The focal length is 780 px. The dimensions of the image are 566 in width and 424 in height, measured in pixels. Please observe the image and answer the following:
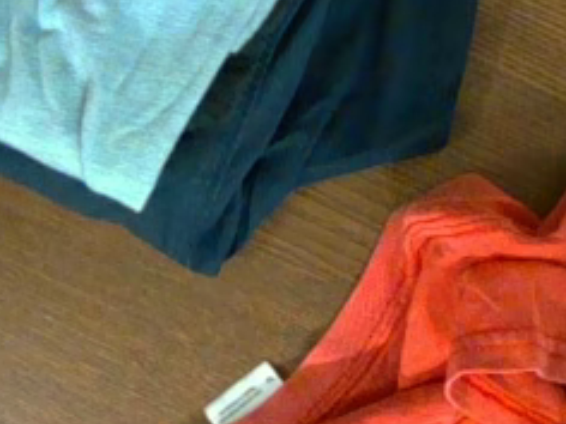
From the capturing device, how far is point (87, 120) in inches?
9.90

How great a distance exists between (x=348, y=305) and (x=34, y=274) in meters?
0.13

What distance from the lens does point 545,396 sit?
26.7 cm

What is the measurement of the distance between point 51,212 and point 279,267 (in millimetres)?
95

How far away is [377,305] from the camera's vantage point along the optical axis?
304mm

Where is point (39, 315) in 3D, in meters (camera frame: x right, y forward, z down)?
(-0.098, 0.325, 0.043)

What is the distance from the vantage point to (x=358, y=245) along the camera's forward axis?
0.31 meters

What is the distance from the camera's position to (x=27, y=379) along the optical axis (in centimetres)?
32.5

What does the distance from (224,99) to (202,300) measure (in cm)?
8.8

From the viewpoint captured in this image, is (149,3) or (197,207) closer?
(149,3)

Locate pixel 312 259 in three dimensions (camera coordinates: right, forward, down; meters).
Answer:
(0.013, 0.312, 0.019)

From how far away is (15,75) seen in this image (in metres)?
0.26

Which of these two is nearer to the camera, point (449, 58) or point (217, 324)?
point (449, 58)

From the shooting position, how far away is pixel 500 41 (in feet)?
1.00

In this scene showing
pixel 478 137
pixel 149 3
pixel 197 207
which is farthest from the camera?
pixel 478 137

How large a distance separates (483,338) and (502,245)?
0.111ft

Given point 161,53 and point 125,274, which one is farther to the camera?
point 125,274

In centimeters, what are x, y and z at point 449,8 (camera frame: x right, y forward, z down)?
(6.2, 28.8, -7.4)

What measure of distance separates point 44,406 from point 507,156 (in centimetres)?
21.3

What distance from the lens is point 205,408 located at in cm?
31.6

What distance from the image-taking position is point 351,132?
0.29m

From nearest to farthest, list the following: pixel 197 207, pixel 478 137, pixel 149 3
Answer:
pixel 149 3 → pixel 197 207 → pixel 478 137
